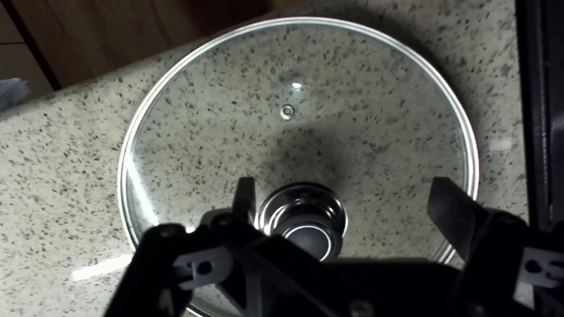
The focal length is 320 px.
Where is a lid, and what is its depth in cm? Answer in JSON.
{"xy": [304, 100], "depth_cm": 22.4}
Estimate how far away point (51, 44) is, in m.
0.97
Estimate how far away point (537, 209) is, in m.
0.26
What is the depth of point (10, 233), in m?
0.26
